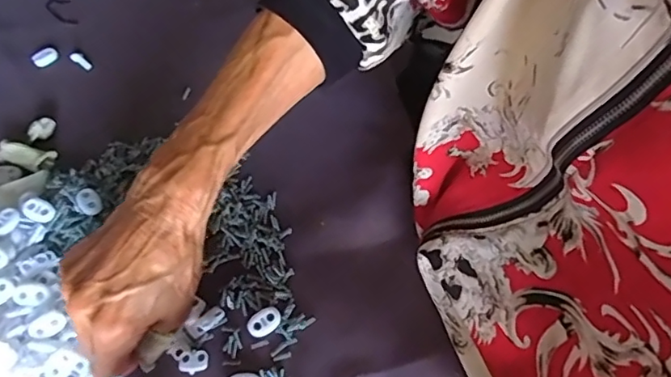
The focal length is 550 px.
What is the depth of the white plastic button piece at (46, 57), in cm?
50.0
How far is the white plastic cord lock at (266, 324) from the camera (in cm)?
36.9
